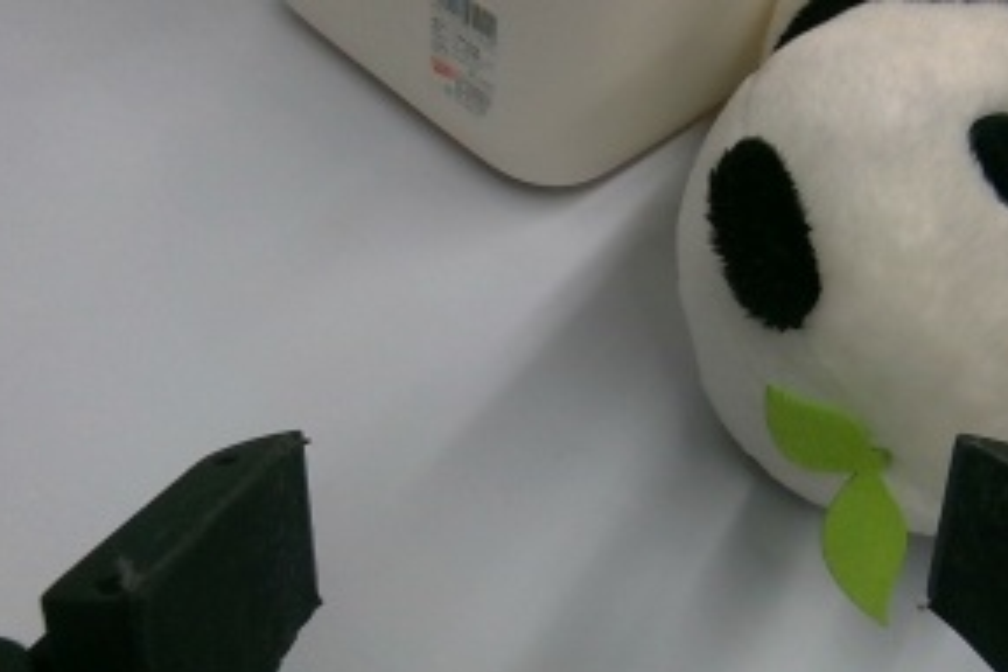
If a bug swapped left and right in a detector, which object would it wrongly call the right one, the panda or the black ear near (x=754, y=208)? The black ear.
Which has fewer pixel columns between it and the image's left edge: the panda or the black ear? The black ear.
